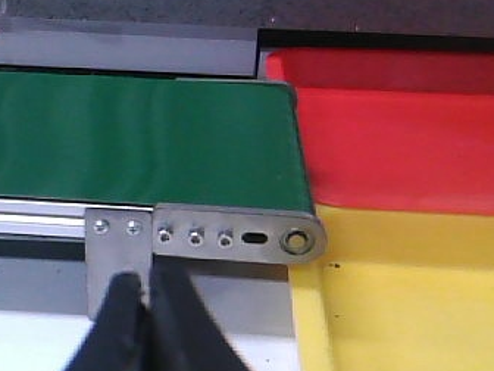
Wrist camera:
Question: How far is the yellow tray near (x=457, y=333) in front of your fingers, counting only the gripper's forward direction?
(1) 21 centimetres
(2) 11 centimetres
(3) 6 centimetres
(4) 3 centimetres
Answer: 1

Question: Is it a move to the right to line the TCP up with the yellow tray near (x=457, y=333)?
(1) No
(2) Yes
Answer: 2

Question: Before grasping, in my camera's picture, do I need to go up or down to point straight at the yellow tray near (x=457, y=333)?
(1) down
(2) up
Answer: 1

